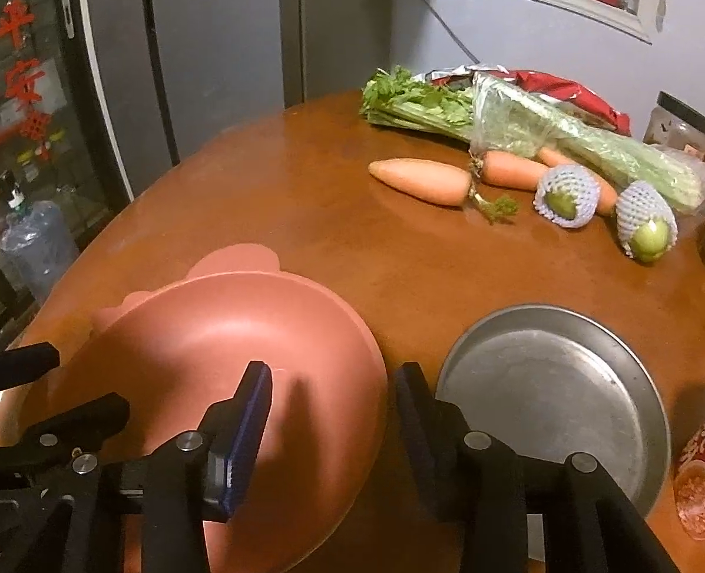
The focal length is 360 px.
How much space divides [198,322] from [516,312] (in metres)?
0.17

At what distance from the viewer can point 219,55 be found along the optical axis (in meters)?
0.72

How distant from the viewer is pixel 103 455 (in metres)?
0.12

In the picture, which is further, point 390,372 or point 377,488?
point 390,372

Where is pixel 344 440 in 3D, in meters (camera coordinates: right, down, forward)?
(-0.003, 0.059, 0.130)

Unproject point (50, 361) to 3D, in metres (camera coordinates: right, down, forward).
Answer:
(-0.155, 0.040, 0.137)

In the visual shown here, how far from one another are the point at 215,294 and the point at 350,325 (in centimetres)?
6.9

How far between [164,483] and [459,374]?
14.5 cm

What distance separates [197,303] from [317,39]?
85.2cm

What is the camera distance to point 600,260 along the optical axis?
0.25m

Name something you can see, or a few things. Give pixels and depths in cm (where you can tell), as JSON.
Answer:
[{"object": "pink bowl", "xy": [227, 346], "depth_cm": 16.7}, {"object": "fridge", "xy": [215, 22], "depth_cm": 65.5}, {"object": "grey metal plate", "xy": [550, 393], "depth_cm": 16.7}, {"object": "food packet", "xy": [703, 487]}]

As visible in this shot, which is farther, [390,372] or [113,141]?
[113,141]

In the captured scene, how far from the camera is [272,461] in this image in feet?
0.44

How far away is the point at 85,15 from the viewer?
2.559 feet

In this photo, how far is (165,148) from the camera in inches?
41.64

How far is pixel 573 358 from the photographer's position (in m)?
0.18

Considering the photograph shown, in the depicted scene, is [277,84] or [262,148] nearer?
[262,148]

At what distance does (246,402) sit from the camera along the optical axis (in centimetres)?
9.4
